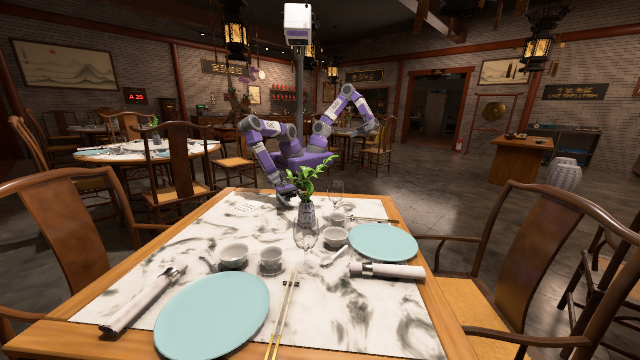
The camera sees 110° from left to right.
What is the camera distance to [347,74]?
915.6cm

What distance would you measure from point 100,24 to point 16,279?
6.154 meters

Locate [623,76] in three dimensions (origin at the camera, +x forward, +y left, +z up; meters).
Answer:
(4.737, -6.282, 2.142)

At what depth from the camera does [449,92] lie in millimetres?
9330

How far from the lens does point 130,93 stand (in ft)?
19.226

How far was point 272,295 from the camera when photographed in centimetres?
62.3

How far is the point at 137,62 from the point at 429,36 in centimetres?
819.5

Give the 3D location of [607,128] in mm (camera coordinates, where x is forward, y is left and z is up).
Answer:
(5018, -6304, 1129)

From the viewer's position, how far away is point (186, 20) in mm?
5230

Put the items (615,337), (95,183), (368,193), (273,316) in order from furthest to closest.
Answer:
(368,193) → (95,183) → (615,337) → (273,316)

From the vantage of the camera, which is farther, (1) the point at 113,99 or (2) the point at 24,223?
(1) the point at 113,99

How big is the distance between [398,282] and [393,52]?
8.806 metres

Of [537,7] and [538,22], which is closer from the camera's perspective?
[538,22]

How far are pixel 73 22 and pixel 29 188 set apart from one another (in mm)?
6840

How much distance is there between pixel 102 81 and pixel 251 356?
760.5 cm

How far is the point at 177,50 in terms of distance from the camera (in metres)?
6.348

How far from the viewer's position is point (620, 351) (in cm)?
106.8

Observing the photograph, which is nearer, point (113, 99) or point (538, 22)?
point (538, 22)

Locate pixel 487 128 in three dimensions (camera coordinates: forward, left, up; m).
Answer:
(6.471, -4.735, 1.456)

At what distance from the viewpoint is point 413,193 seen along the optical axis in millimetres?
3498

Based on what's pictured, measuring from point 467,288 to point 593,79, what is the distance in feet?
23.411

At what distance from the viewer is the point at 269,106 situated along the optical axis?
892.2 cm

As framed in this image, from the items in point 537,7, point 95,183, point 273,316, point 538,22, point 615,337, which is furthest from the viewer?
point 537,7
